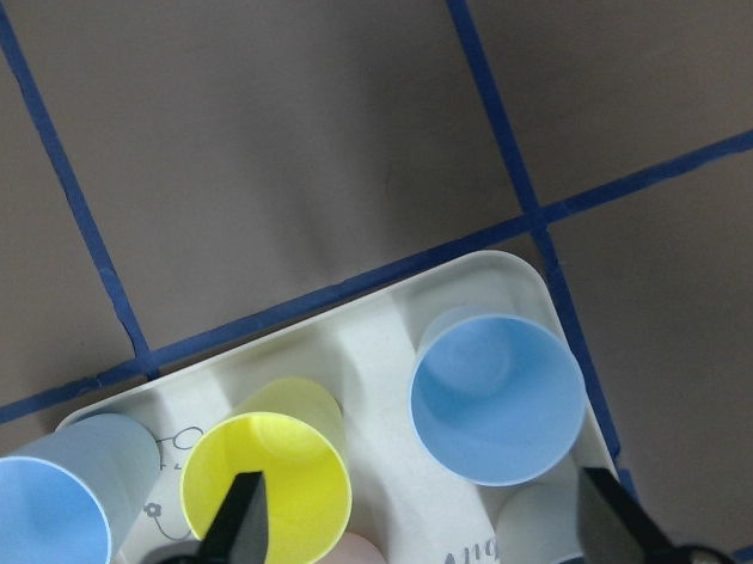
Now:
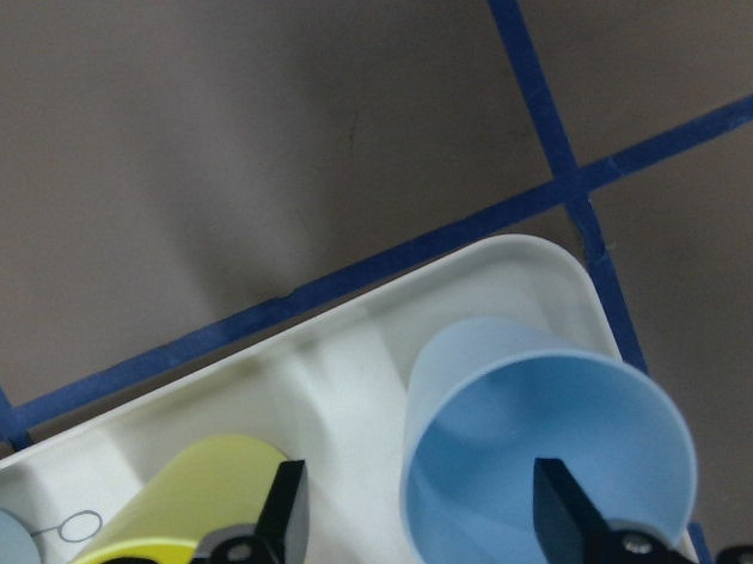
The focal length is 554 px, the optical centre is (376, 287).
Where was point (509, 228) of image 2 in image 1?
[491, 246]
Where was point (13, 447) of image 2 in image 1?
[148, 378]
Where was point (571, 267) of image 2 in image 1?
[531, 273]
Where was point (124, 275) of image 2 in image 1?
[233, 265]
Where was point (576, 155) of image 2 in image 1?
[539, 199]
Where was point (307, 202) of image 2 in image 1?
[356, 223]
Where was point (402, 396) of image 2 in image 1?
[413, 358]
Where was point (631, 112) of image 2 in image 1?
[577, 172]
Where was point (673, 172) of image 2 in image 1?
[606, 213]
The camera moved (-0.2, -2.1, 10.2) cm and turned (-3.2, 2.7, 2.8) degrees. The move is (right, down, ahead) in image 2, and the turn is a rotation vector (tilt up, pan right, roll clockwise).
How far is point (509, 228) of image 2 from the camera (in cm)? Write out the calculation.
Match in image 1: (491, 246)
Lens distortion: small
With the camera's turn undone = (491, 246) rotated by (3.2, -2.7, -2.8) degrees = (462, 210)
Parallax in x = 462 - 509 = -47 px
Pixels from centre = 462 - 376 = 86 px
Depth = (focal length * move right - pixels from centre * move ahead) / parallax = (554 * (-0.2) - 86 * 10.2) / (-47) = (-110.8 - 877.2) / (-47) = -988 / (-47) = 21.0 cm
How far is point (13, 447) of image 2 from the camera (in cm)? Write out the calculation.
Match in image 1: (148, 378)
Lens distortion: small
With the camera's turn undone = (148, 378) rotated by (3.2, -2.7, -2.8) degrees = (123, 360)
Parallax in x = 123 - 13 = 110 px
Pixels from centre = 123 - 376 = -253 px
Depth = (focal length * move right - pixels from centre * move ahead) / parallax = (554 * (-0.2) - (-253) * 10.2) / 110 = (-110.8 - (-2580.6)) / 110 = 2469.8 / 110 = 22.5 cm
